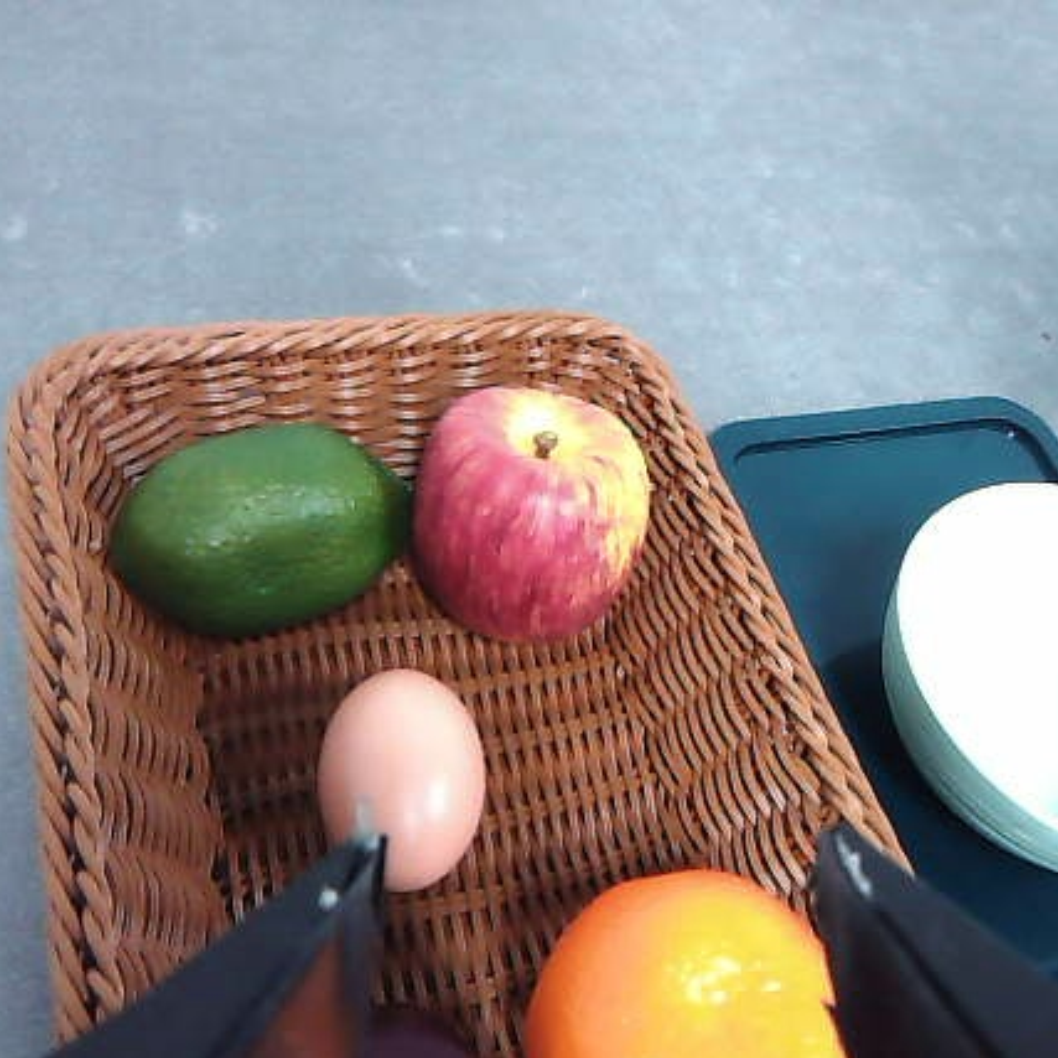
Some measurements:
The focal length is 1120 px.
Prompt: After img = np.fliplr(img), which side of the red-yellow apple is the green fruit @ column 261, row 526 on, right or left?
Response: right

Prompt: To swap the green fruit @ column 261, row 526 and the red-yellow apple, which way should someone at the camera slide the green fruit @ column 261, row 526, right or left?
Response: right

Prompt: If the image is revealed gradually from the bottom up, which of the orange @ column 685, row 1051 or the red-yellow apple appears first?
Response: the orange

